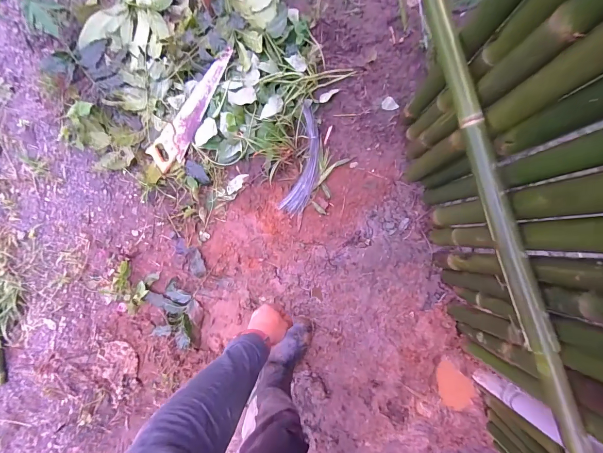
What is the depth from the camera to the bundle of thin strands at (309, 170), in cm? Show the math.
Opposite edges: (310, 100), (285, 211)
Physical size across the view ≈ 38.2 cm
Size in the image = √((310 − 285)² + (211 − 100)²) = 114 px
Focal length ≈ 310 px
Distance = focal length × physical size ÷ size in the image = 310 × 38.2 ÷ 114 = 103.9 cm
